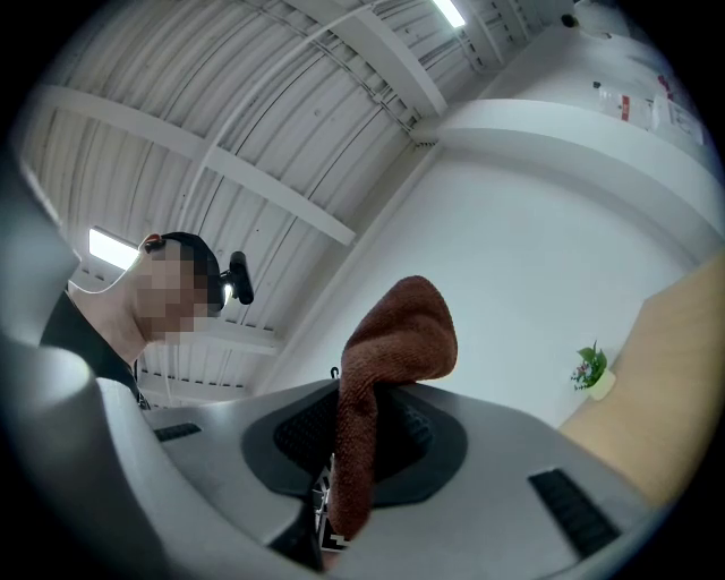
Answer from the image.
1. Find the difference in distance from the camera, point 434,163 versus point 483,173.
Point 434,163 sits 0.348 m further back.
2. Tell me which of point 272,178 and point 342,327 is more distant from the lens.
Point 342,327 is more distant.
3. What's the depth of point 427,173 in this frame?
Estimated at 1.373 m.
